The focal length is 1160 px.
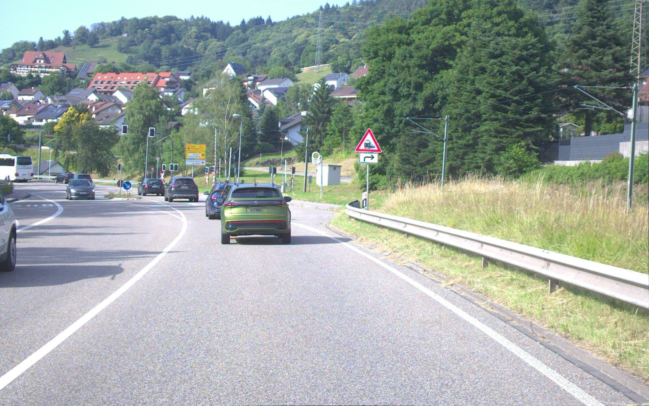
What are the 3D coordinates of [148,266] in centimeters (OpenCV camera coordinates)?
(-312, 120, 2080)

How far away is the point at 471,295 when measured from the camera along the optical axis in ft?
51.0

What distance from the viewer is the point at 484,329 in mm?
12097

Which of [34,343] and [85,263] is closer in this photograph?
[34,343]

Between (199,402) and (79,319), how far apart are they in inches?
200

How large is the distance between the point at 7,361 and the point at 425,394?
3698mm

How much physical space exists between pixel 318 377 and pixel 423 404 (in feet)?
4.48

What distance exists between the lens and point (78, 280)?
57.9 feet

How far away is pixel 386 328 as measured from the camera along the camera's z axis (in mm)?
12148

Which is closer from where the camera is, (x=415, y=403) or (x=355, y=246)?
(x=415, y=403)

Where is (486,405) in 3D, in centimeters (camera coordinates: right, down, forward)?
(114, 142, 804)

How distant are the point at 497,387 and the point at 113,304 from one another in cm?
684

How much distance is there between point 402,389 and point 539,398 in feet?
3.30

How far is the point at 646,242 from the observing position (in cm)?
1630

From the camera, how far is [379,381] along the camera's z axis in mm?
8959

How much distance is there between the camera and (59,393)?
8.34 m

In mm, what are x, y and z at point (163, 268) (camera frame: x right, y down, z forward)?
(-2730, 1196, 19935)

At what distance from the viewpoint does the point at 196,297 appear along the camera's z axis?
15.4 m

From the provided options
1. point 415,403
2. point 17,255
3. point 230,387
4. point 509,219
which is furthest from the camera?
point 509,219

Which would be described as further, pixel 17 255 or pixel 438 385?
pixel 17 255

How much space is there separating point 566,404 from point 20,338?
5.64 m

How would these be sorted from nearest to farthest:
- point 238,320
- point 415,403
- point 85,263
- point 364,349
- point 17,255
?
point 415,403 < point 364,349 < point 238,320 < point 17,255 < point 85,263

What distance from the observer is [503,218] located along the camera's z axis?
24995 mm
